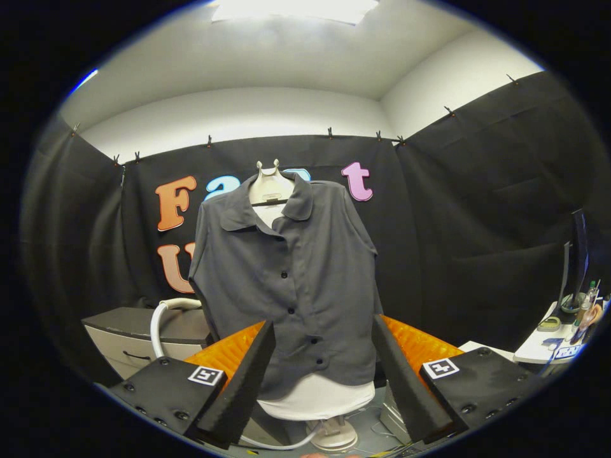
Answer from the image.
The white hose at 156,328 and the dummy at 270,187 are 52 cm apart.
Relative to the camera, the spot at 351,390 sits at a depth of 38 cm.
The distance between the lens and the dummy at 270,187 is 51 cm.
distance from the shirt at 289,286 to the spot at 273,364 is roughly 22 cm
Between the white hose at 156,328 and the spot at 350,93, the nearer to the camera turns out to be the white hose at 156,328.
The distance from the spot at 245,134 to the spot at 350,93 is 141 cm.
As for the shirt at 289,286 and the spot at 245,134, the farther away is the spot at 245,134.
